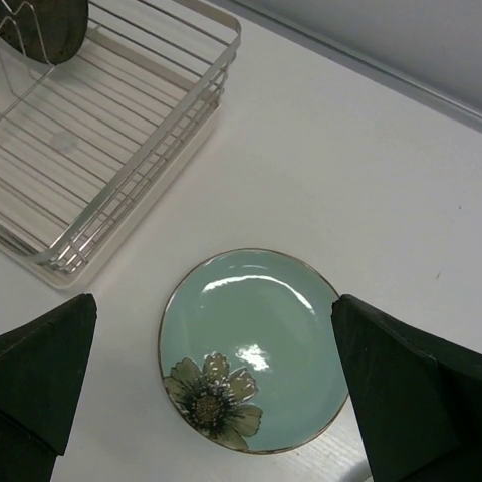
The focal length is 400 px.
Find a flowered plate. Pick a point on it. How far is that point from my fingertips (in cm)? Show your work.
Where the fingertips would meet: at (213, 303), depth ~ 14.9 cm
Flowered plate: at (249, 346), depth ~ 40.3 cm
Forward = object depth - fingertip depth = 40.3 - 14.9 = 25.4 cm
Right of the fingertips ~ 3.2 cm
Down from the fingertips ~ 8.1 cm
Total distance = sqrt(forward**2 + right**2 + down**2) = sqrt(25.4**2 + 3.2**2 + 8.1**2) = 26.9 cm
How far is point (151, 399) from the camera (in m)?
0.387
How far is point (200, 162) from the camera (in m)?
0.484
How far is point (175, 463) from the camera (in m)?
0.368
